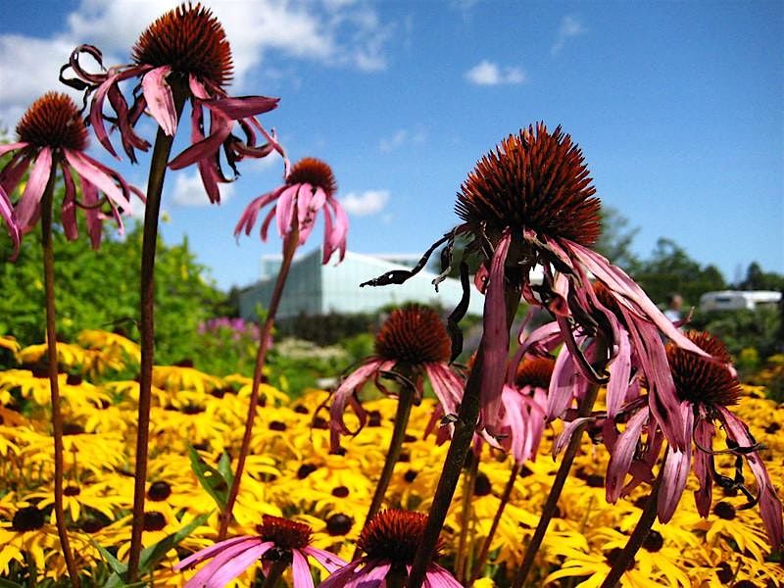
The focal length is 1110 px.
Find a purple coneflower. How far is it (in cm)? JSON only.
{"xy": [559, 238], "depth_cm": 30.4}
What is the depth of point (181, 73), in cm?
37.4
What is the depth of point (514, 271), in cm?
28.6
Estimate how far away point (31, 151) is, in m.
0.429
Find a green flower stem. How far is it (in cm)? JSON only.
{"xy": [147, 322], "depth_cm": 35.4}
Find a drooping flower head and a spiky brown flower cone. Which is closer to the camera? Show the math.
Drooping flower head: pixel (700, 417), depth ≈ 37.1 cm
Spiky brown flower cone: pixel (533, 188), depth ≈ 30.3 cm
Compare the depths: 30.3 < 37.1
Closer: spiky brown flower cone
